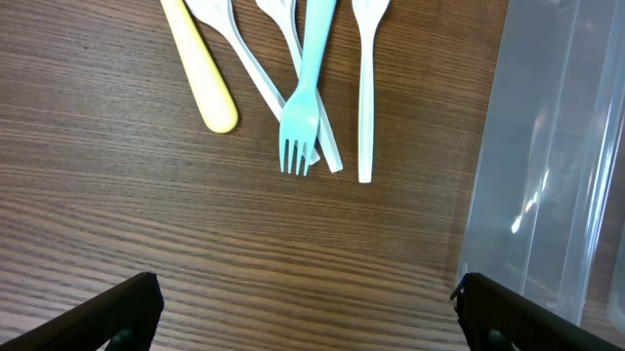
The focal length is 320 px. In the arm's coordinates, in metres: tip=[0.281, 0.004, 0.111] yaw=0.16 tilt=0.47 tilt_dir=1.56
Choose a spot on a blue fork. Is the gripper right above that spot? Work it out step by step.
Blue fork: at (300, 111)
Where the gripper would land: (296, 226)
Error right in the picture ≈ 0.002 m
Error up in the picture ≈ 0.077 m
Picture right, in the arm's axes = (cos(yaw), sin(yaw)) = (cos(0.16), sin(0.16)) = (0.987, 0.159)
Picture up, in the arm's axes = (-sin(yaw), cos(yaw)) = (-0.159, 0.987)
Move = error right × picture right + error up × picture up = 0.002 × (0.987, 0.159) + 0.077 × (-0.159, 0.987) = (-0.010, 0.076) m
Goal = tip + move = (0.281, 0.004) + (-0.010, 0.076) = (0.271, 0.080) m
Length of the move = √((-0.010)² + 0.076²) = 0.077 m
Lined up (within 0.02 m)? 0.077 ≥ 0.02, so no
